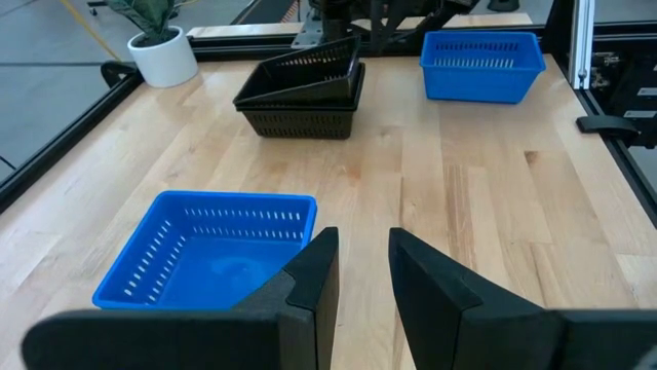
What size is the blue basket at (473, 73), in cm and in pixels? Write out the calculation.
True size ~ 15.2 cm
Edge pixels: (421, 66), (545, 68)
Size in pixels = sqrt((545 - 421)**2 + (68 - 66)**2) = 124 px
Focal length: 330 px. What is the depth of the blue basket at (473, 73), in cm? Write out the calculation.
Distance from the camera = focal length * true size / size in pixels = 330 * 15.2 / 124 = 40.5 cm
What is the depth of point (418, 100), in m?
0.498
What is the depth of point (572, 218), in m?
0.325
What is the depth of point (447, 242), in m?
0.322
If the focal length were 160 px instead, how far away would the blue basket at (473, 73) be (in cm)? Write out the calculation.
Distance from the camera = focal length * true size / size in pixels = 160 * 15.2 / 124 = 19.6 cm
